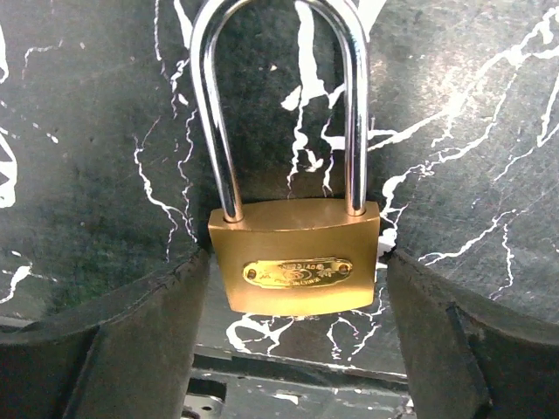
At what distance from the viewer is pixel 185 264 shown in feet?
0.419

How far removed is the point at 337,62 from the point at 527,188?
0.080m

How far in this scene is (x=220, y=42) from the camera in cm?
10.2

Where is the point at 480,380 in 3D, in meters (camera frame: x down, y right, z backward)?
(0.034, 0.040, -0.071)

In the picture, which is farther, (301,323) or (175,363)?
(301,323)

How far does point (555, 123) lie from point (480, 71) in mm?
31

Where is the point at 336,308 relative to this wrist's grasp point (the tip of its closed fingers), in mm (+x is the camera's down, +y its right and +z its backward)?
(19, 15, 6)

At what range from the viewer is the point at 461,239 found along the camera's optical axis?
0.140 m

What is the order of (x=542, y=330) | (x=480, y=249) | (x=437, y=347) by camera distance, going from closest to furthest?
(x=542, y=330) → (x=437, y=347) → (x=480, y=249)

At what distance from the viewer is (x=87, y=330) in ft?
0.239

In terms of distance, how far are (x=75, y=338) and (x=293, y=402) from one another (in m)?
0.200

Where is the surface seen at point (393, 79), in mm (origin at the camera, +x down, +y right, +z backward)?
(-37, 32, -105)

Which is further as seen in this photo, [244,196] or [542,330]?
[244,196]

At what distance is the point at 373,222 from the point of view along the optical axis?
12.2 cm

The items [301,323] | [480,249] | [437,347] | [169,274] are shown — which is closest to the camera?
[437,347]

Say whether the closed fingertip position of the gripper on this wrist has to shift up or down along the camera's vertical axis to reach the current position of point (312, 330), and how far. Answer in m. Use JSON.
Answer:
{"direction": "down", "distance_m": 0.039}

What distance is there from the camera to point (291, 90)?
0.109 meters

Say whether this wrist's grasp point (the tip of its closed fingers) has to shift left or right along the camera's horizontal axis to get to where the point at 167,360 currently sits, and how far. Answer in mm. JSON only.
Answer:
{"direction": "left", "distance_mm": 39}

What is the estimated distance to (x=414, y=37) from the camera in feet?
0.319

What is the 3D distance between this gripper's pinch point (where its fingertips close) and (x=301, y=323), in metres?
0.045

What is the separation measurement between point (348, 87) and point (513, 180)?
67 mm

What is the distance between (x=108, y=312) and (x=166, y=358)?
2.9 centimetres

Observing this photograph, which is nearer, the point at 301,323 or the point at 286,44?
the point at 286,44

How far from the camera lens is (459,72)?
0.335 ft

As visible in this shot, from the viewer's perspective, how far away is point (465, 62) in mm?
100

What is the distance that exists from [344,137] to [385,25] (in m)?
0.033

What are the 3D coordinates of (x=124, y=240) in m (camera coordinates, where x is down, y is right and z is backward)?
(0.012, -0.060, -0.150)
